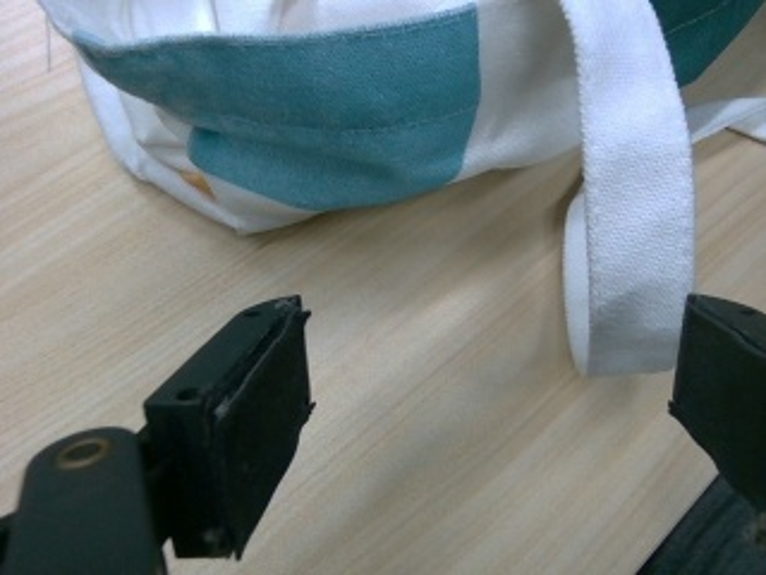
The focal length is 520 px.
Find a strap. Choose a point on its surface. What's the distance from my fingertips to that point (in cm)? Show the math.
Where the fingertips would meet: at (496, 322), depth: about 11.4 cm
Strap: at (633, 226), depth: about 11.3 cm
Forward = object depth - fingertip depth = 11.3 - 11.4 = -0.1 cm
Right of the fingertips: about 3.0 cm
Down from the fingertips: about -2.1 cm
Distance = sqrt(forward^2 + right^2 + down^2) = sqrt((-0.1)^2 + 3.0^2 + (-2.1)^2) = 3.7 cm
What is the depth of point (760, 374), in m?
0.075
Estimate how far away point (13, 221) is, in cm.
17.7
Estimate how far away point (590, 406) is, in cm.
16.6
